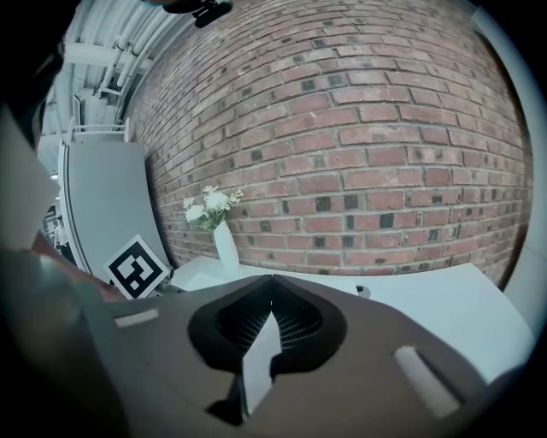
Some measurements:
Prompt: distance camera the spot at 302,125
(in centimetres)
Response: ~30.7 cm

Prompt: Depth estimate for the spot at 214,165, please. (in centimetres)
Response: ~44.9 cm

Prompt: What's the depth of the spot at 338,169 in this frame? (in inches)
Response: ~12.1 in

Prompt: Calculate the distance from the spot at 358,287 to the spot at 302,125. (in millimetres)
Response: ~474 mm

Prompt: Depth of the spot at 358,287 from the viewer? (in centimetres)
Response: ~29.5 cm

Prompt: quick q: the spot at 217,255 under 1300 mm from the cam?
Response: yes

